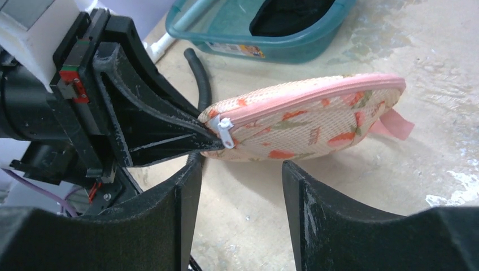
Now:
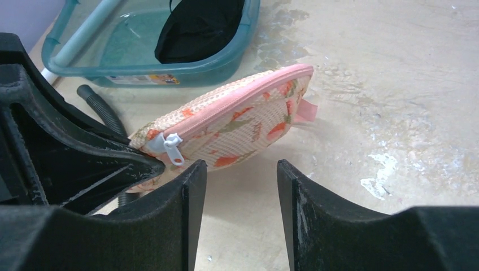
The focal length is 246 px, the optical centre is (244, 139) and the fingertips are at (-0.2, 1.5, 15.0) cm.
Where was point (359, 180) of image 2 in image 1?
[425, 195]
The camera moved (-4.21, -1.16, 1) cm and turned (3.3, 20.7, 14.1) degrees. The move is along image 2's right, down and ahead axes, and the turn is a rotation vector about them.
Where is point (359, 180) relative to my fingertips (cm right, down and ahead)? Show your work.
Same point in image 1: (425, 195)
Lens distortion: small
With the camera's turn undone = (425, 195) rotated by (-3.3, -20.7, -14.1) degrees = (322, 170)
Disparity in x = 322 − 359 = -37 px
Pixels from centre = 322 − 244 = 78 px
Depth = (focal length × move right − pixels from centre × move ahead) / disparity = (246 × (-4.21) − 78 × 1) / (-37) = (-1035.66 − 78) / (-37) = -1113.66 / (-37) = 30.1 cm
Right of the camera = (x − centre x) × depth / focal length = (359 − 244) × 30.1 / 246 = 14.1 cm
Down from the camera = (y − centre y) × depth / focal length = (180 − 139) × 30.1 / 246 = 5.0 cm
From the fingertips = (right, down, depth) − fingertips = (14.1, 5.0, 30.1) − (-0.2, 1.5, 15.0) = (14.3, 3.5, 15.1) cm
Between the fingers? no
